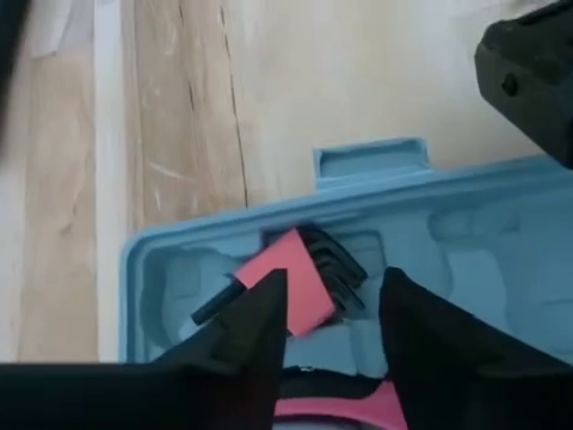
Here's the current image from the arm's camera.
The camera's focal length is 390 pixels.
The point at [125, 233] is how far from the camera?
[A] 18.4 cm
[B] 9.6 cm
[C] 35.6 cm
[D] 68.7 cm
A
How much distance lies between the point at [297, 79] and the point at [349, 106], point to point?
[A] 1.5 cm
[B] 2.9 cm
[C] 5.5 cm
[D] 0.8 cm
B
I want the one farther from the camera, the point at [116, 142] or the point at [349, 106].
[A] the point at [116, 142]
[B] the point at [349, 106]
A
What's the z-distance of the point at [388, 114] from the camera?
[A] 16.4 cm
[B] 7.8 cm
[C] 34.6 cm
A
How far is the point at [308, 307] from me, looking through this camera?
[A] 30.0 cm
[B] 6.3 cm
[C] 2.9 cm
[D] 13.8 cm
D
